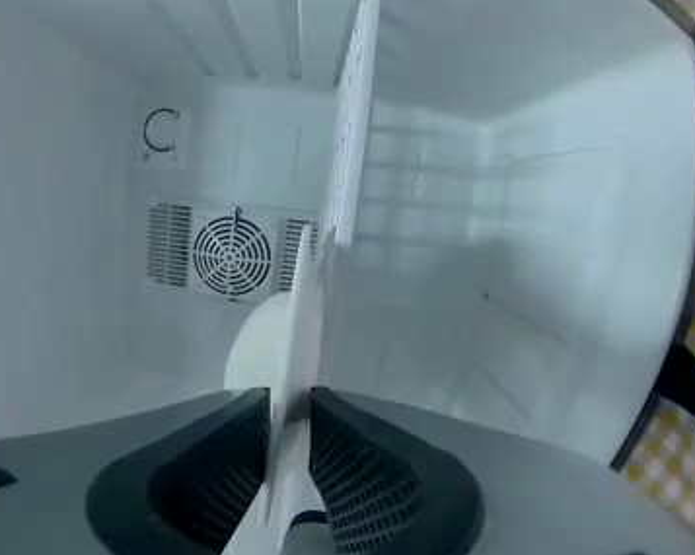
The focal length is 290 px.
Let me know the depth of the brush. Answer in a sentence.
I don't see a brush.
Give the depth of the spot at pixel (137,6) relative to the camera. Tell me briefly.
Roughly 4.1 inches from the viewpoint.
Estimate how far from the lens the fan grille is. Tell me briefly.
10.7 inches or so.
